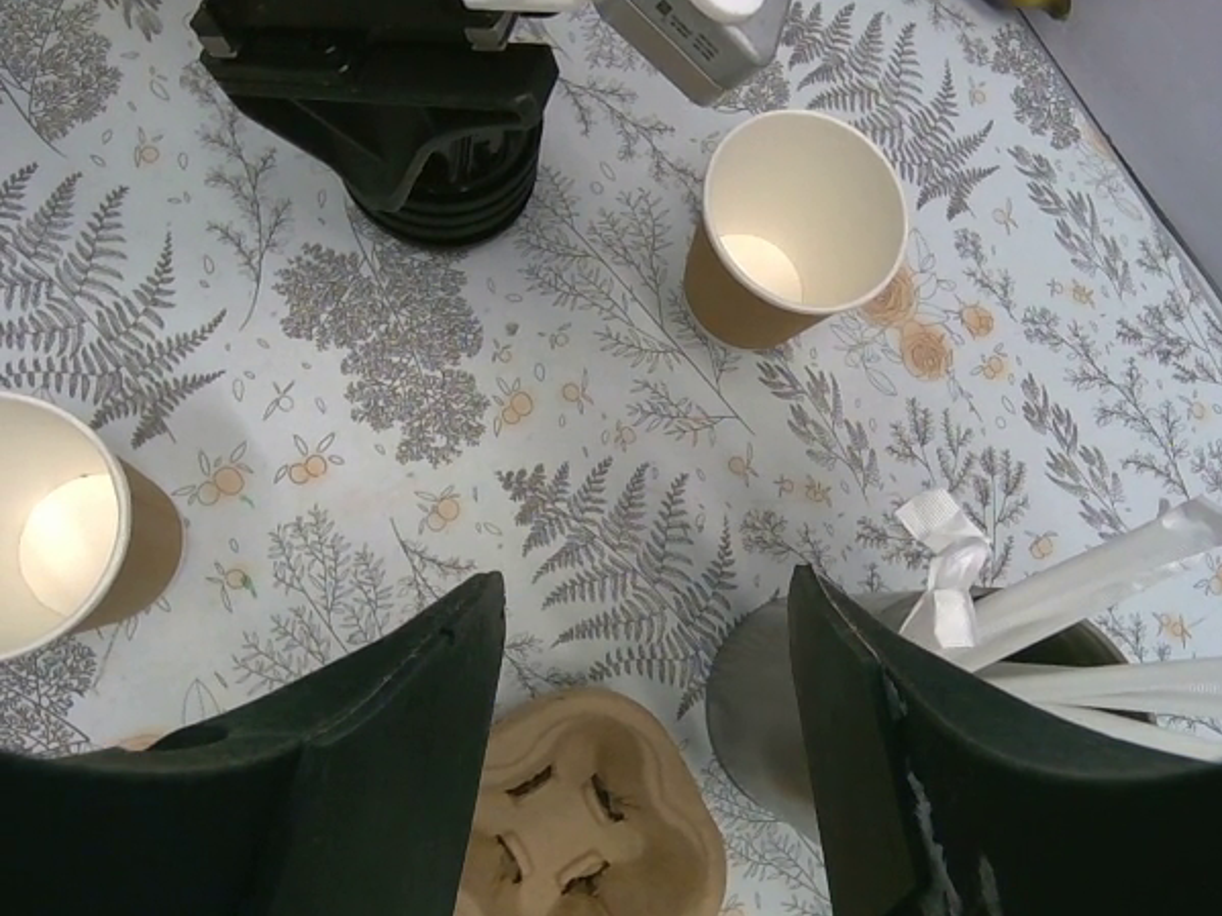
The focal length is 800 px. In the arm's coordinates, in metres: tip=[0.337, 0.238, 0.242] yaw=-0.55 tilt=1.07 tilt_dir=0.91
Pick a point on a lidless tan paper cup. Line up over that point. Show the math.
Lidless tan paper cup: pixel (800, 239)
Spot straight below the gripper: (554, 622)
Error right in the image ≈ 0.114 m
Error up in the image ≈ 0.186 m
Image right, in the arm's axes = (cos(yaw), sin(yaw)) = (cos(-0.55), sin(-0.55)) = (0.853, -0.523)
Image up, in the arm's axes = (-sin(yaw), cos(yaw)) = (0.523, 0.853)
Move = error right × image right + error up × image up = 0.114 × (0.853, -0.523) + 0.186 × (0.523, 0.853) = (0.195, 0.099) m
Target = tip + move = (0.337, 0.238) + (0.195, 0.099) = (0.532, 0.337) m
Distance to move = √(0.195² + 0.099²) = 0.219 m
Lined up already (within 0.02 m)? 0.219 ≥ 0.02, so no
